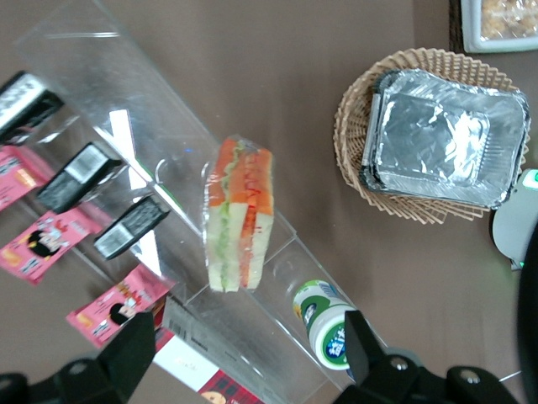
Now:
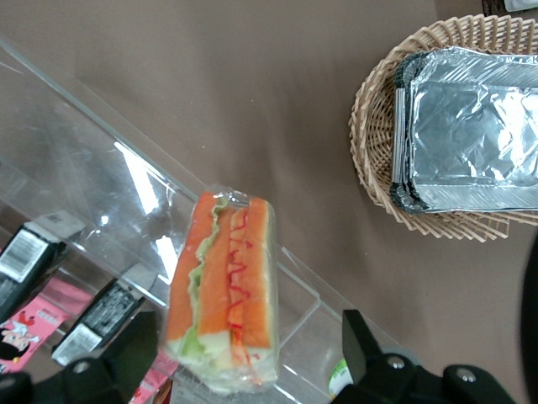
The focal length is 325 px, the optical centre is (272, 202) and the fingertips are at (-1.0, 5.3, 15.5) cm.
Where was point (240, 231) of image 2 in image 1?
[253, 164]
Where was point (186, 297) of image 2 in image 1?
[220, 188]
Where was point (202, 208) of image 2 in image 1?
[225, 147]
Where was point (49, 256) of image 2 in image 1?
[104, 169]
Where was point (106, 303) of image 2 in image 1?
[140, 210]
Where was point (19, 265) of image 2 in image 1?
[84, 171]
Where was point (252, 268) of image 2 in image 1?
[261, 181]
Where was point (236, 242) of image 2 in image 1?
[250, 170]
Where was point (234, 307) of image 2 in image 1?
[250, 197]
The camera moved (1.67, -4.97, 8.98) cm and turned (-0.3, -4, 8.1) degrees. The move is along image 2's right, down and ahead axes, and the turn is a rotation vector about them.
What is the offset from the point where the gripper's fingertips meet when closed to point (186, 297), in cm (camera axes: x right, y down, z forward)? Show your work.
Same point in image 1: (220, 188)
Lens distortion: small
With the camera's turn undone = (220, 188) rotated by (0.3, 4, -8.1) degrees = (241, 192)
Parallax in y = 192 - 297 = -105 px
Pixels from centre = 192 - 202 = -10 px
Depth = (focal length * move down - pixels from centre * move ahead) / parallax = (325 * (-4.97) - (-10) * 8.98) / (-105) = (-1615.25 - (-89.8)) / (-105) = -1525.45 / (-105) = 14.5 cm
Right of the camera = (x - centre x) * depth / focal length = (186 - 272) * 14.5 / 325 = -3.8 cm
Down from the camera = (y - centre y) * depth / focal length = (297 - 202) * 14.5 / 325 = 4.2 cm
From the fingertips = (right, down, depth) - fingertips = (-3.8, 4.2, 14.5) - (-1.0, 5.3, 15.5) = (-2.8, -1.1, -1.0) cm
Between the fingers? maybe
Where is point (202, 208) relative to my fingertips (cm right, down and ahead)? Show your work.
Same point in image 1: (225, 147)
Lens distortion: small
With the camera's turn undone = (225, 147) rotated by (0.3, 4, -8.1) degrees = (241, 151)
Parallax in y = 151 - 208 = -57 px
Pixels from centre = 151 - 202 = -51 px
Depth = (focal length * move down - pixels from centre * move ahead) / parallax = (325 * (-4.97) - (-51) * 8.98) / (-57) = (-1615.25 - (-457.98)) / (-57) = -1157.27 / (-57) = 20.3 cm
Right of the camera = (x - centre x) * depth / focal length = (202 - 272) * 20.3 / 325 = -4.4 cm
Down from the camera = (y - centre y) * depth / focal length = (208 - 202) * 20.3 / 325 = 0.4 cm
From the fingertips = (right, down, depth) - fingertips = (-4.4, 0.4, 20.3) - (-1.0, 5.3, 15.5) = (-3.4, -4.9, 4.8) cm
Between the fingers? no
